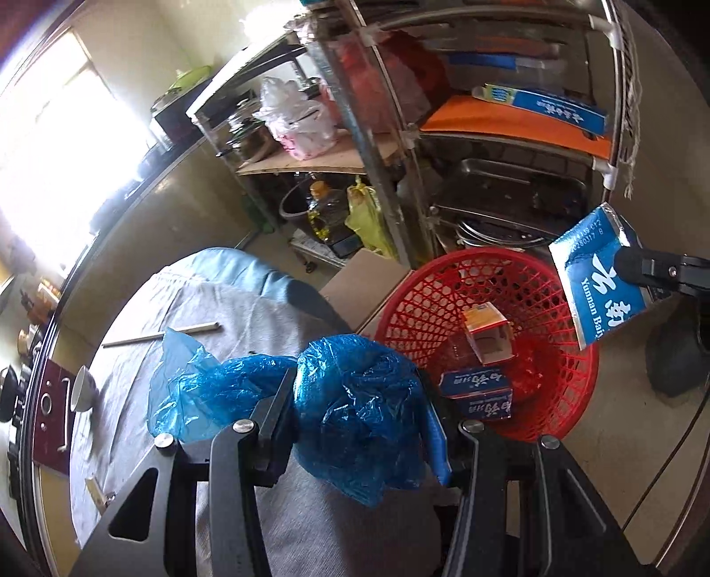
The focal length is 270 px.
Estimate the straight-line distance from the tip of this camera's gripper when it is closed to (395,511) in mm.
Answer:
151

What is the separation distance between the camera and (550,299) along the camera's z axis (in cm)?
26.2

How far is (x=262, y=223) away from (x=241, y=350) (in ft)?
4.724

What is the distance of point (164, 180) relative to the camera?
1060 mm

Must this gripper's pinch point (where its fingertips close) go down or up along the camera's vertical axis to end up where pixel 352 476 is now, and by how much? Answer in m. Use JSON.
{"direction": "down", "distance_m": 0.029}

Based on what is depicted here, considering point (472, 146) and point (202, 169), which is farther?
point (202, 169)

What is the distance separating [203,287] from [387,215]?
0.357 metres

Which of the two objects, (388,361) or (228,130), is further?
(228,130)

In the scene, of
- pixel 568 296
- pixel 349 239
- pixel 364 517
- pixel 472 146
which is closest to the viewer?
pixel 568 296

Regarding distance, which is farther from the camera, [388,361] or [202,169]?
[202,169]

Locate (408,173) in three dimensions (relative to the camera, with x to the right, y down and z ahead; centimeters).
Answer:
(9.3, -22.9, 43.0)

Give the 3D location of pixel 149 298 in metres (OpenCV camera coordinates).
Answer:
(-0.452, -0.014, 0.479)

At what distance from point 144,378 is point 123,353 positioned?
6.50 inches

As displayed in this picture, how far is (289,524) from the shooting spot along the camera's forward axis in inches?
6.26

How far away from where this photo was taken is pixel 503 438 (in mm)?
68

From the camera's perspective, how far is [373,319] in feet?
1.497

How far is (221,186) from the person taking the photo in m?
1.285

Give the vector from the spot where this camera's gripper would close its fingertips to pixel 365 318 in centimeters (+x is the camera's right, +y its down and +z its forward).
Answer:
(2.0, -1.3, 33.1)

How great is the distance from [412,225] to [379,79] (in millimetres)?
309

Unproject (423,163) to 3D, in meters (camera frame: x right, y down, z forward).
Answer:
(0.198, -0.405, 0.688)

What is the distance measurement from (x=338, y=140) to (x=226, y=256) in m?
0.375

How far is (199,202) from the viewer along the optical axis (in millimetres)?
1241

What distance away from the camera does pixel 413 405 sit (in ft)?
0.311

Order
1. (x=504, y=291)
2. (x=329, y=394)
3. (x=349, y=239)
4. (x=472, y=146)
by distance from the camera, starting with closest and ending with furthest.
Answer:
(x=329, y=394) < (x=504, y=291) < (x=472, y=146) < (x=349, y=239)

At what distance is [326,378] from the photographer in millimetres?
95

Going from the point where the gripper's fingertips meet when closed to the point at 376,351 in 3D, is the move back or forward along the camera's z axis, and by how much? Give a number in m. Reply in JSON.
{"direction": "back", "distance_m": 0.021}

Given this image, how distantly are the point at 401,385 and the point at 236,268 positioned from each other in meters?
0.350
